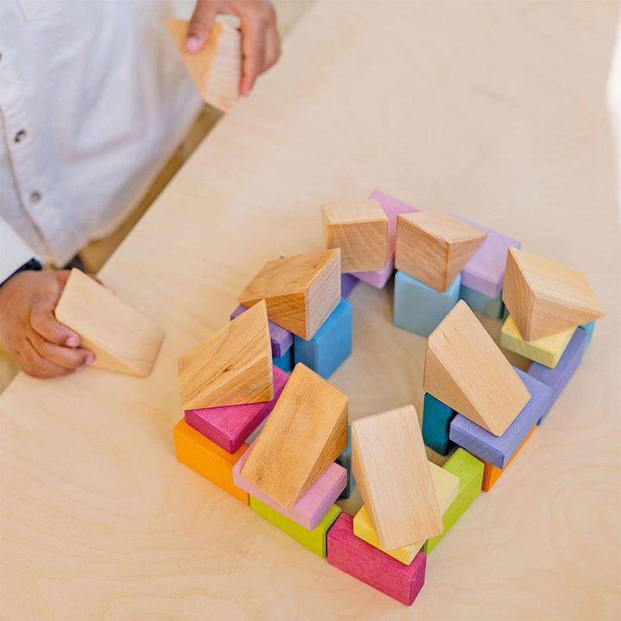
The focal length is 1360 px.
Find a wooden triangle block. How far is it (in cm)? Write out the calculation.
Pixel: (396, 478)
Edge pixels: (380, 414), (410, 543)
Apparent size = sqrt((410 - 380)**2 + (543 - 414)**2) = 132 px
True size ~ 8.6 cm
Distance from the camera = focal length * true size / apparent size = 1360 * 8.6 / 132 = 88.6 cm
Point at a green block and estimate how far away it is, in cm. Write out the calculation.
Pixel: (466, 490)
Edge pixels: (426, 552), (474, 457)
Apparent size = sqrt((474 - 426)**2 + (552 - 457)**2) = 106 px
True size ~ 7.3 cm
Distance from the camera = focal length * true size / apparent size = 1360 * 7.3 / 106 = 93.7 cm
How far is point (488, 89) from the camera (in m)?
1.227
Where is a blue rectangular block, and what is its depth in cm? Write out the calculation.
Pixel: (512, 433)
Edge pixels: (467, 450), (551, 392)
Apparent size = sqrt((551 - 467)**2 + (450 - 392)**2) = 102 px
True size ~ 6.9 cm
Distance from the camera = focal length * true size / apparent size = 1360 * 6.9 / 102 = 92.0 cm
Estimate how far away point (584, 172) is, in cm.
115.4
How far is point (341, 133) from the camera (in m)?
1.204
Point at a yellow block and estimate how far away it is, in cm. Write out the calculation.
Pixel: (410, 550)
Edge pixels: (371, 544), (458, 477)
Apparent size = sqrt((458 - 371)**2 + (544 - 477)**2) = 110 px
True size ~ 7.3 cm
Distance from the camera = focal length * true size / apparent size = 1360 * 7.3 / 110 = 90.3 cm
